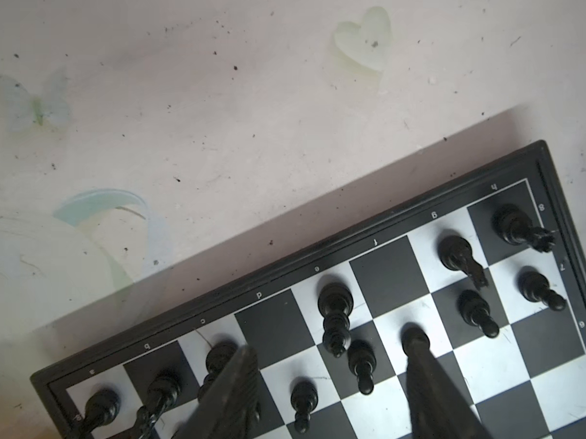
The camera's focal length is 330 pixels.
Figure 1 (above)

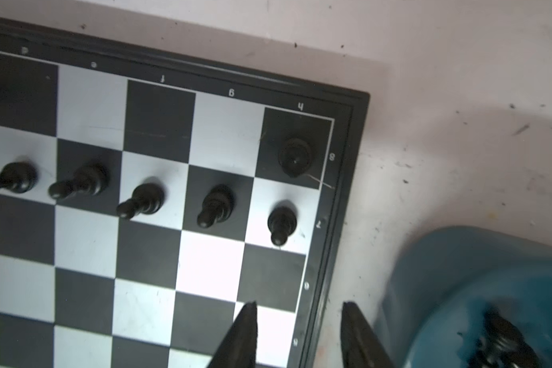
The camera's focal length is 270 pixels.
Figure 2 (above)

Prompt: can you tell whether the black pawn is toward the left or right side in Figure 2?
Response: left

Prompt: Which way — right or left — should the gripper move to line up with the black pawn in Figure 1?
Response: right

